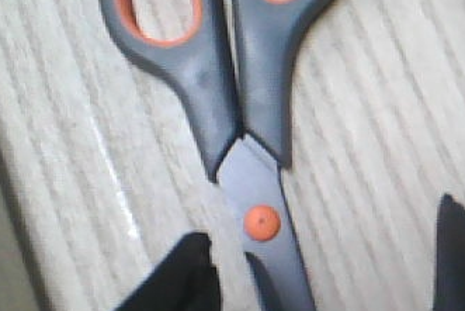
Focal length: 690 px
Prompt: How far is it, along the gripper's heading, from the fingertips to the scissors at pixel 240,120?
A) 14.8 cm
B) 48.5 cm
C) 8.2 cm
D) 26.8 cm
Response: C

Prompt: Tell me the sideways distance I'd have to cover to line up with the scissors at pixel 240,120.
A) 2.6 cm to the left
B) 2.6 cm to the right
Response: A

